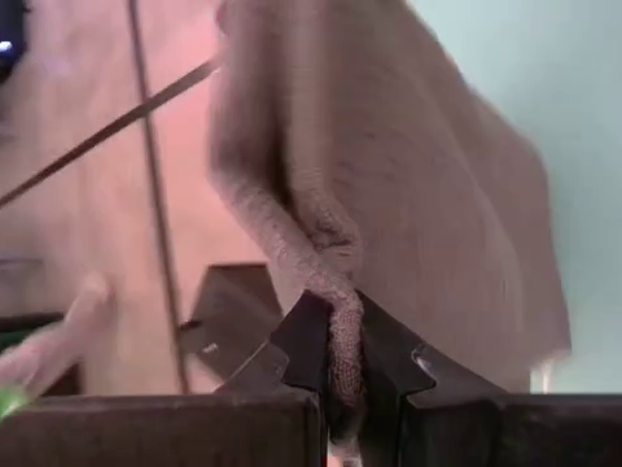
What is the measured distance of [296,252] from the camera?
0.317 ft

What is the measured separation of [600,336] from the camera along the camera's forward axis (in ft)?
1.233

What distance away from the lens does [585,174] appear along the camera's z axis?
396 mm

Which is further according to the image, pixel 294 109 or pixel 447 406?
pixel 294 109

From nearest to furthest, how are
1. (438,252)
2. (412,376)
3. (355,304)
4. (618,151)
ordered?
(412,376)
(355,304)
(438,252)
(618,151)

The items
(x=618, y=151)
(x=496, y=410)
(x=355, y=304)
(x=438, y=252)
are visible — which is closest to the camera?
(x=496, y=410)

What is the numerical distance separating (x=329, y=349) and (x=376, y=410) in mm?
13

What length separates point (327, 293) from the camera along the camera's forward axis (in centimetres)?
9.2

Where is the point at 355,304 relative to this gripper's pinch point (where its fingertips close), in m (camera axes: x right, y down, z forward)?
(0.004, -0.005, -0.018)

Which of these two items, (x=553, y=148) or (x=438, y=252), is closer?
(x=438, y=252)

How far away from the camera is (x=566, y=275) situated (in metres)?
0.395

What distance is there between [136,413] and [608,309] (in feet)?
1.446

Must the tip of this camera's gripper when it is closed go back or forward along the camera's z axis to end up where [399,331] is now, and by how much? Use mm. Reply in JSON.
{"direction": "back", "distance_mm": 29}

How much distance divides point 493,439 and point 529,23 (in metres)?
0.506

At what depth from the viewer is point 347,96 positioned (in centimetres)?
12.2

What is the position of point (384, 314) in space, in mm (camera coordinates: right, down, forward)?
(15, 17, 89)

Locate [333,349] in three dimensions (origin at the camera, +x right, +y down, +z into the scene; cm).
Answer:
(0.4, 2.3, 8.2)

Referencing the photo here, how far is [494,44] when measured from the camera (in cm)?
45.6

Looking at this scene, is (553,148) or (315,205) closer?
(315,205)

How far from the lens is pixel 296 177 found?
108mm

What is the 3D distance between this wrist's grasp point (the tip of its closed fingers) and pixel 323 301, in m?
0.016

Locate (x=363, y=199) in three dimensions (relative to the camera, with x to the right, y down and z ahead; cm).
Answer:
(1.5, -1.0, 12.3)

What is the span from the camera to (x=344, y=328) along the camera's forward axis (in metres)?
0.086

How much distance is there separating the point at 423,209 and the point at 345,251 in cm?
5.2

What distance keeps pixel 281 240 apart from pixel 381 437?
0.047 m

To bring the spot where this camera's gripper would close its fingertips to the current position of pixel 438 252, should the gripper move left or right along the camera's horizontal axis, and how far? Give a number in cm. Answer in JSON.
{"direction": "right", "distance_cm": 4.0}

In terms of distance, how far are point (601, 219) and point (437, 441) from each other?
0.419 metres
